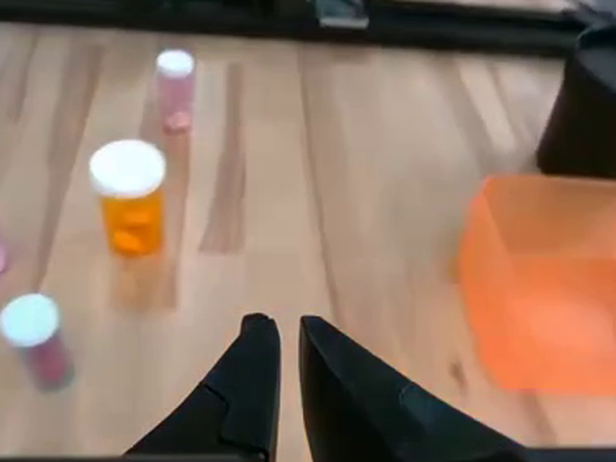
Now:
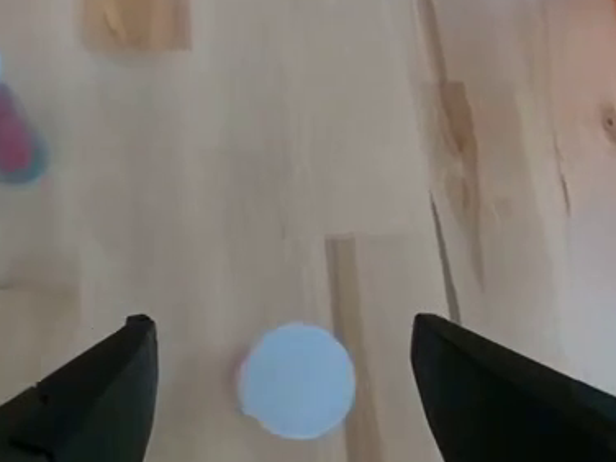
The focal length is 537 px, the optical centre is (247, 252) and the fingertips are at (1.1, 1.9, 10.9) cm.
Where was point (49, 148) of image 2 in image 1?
[77, 370]
